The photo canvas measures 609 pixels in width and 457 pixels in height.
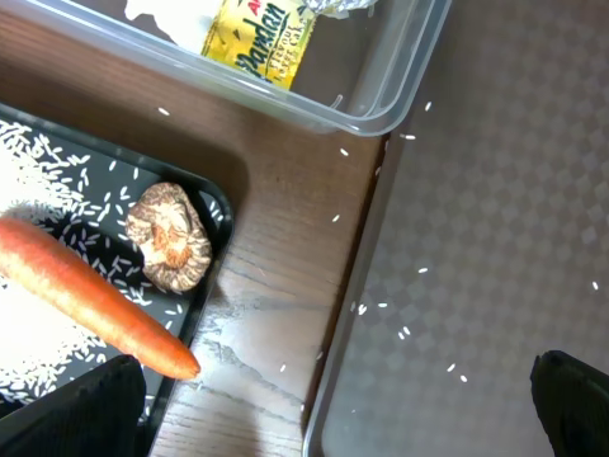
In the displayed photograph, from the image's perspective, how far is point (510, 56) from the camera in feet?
0.901

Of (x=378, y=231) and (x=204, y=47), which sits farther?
(x=378, y=231)

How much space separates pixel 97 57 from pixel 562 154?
1.036 ft

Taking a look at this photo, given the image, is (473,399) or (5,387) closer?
(5,387)

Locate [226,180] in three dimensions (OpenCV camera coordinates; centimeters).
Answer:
(-4.9, -3.0, 26.7)

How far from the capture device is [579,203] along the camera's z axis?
11.46 inches

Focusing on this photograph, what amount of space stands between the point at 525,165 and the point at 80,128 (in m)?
0.293

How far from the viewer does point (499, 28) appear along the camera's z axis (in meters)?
0.272

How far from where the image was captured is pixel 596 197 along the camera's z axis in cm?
29.2

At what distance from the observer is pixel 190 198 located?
0.846 ft

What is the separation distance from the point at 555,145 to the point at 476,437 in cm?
22.6

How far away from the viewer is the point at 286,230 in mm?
273

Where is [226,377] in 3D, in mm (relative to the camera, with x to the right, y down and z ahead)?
(-51, 99, 279)

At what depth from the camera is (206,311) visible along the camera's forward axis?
0.897 feet

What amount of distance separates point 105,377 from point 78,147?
8.06 inches

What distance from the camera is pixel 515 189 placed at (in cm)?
28.5

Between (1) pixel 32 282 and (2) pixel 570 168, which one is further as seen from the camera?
(2) pixel 570 168

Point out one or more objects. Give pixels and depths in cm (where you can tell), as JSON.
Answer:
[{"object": "black tray", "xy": [203, 196], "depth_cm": 26.1}, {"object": "carrot", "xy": [84, 298], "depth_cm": 21.8}, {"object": "clear tub", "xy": [349, 107]}, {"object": "yellow-green wrapper", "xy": [263, 39], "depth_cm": 24.1}]
